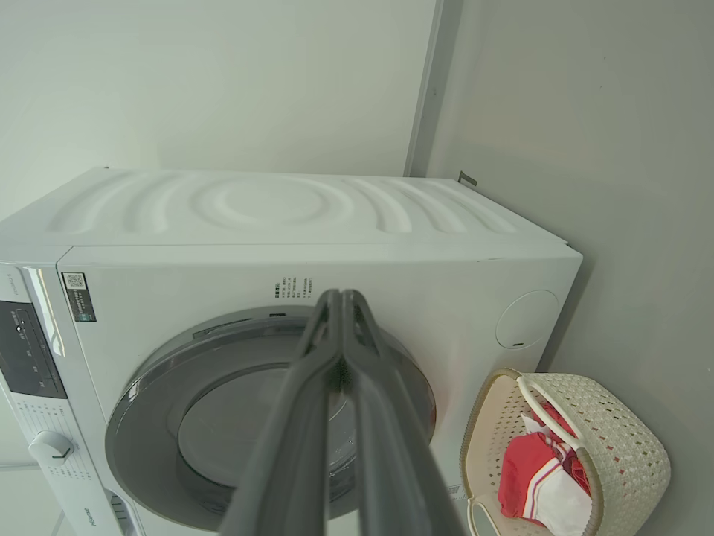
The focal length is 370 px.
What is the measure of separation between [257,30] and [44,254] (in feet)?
2.165

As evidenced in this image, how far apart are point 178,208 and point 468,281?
423 mm

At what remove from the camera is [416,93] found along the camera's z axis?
0.925 m

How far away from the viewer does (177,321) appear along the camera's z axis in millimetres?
427

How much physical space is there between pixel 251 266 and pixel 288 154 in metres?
0.589

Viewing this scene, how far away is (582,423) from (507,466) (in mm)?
172

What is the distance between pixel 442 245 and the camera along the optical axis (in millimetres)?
505

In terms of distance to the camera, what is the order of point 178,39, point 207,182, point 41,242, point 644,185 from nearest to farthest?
point 41,242 → point 644,185 → point 207,182 → point 178,39

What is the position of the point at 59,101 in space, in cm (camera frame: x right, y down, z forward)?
(-65.4, -36.9, 76.2)

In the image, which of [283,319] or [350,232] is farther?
[350,232]

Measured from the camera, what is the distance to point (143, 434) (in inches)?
17.33

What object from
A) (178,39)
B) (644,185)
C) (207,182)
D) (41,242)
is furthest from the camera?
(178,39)

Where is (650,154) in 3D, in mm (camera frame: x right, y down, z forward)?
(382, -148, 506)

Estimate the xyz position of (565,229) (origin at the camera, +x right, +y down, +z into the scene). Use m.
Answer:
(0.346, -0.064, 0.642)

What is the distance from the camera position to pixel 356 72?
87.7 cm

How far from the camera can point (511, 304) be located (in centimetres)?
49.9

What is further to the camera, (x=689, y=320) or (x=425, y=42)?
(x=425, y=42)

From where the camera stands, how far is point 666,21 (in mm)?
482

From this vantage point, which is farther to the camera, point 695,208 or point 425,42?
point 425,42

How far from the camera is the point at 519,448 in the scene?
54.6 centimetres

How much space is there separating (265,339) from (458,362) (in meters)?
0.280

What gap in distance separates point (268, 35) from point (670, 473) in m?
1.001

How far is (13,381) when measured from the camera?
413 millimetres
